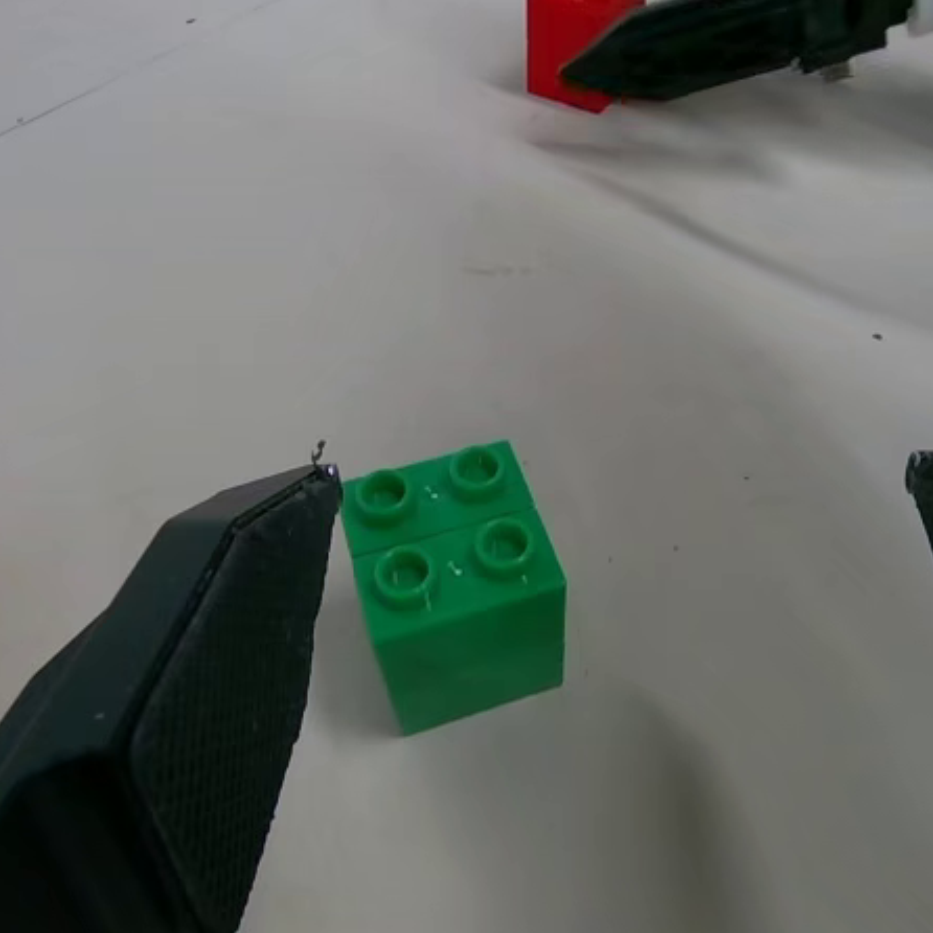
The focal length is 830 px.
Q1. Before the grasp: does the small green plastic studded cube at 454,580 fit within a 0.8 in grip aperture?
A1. no

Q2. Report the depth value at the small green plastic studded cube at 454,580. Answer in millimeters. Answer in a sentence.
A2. The camera is separated from the small green plastic studded cube at 454,580 by 131 mm.

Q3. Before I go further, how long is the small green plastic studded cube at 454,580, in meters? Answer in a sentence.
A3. The true length of the small green plastic studded cube at 454,580, not its pixel size, is 0.047 m.

